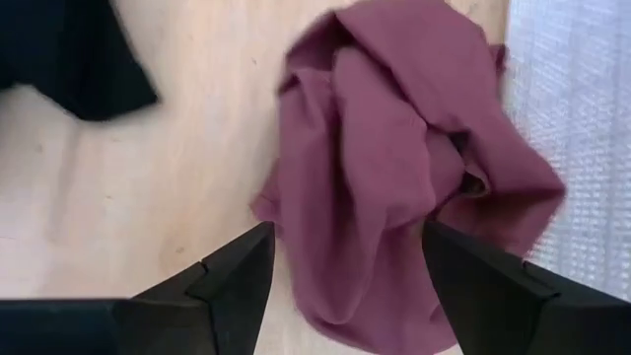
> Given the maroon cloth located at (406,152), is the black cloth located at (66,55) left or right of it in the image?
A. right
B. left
B
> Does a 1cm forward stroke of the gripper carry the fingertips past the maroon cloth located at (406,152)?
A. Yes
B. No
B
